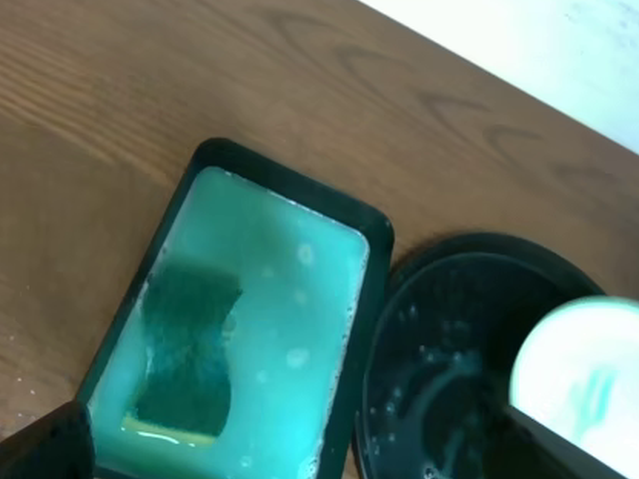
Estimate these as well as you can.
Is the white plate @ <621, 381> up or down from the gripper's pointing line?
down

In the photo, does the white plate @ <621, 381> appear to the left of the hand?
no

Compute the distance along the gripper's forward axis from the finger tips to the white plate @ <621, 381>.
10.0 in

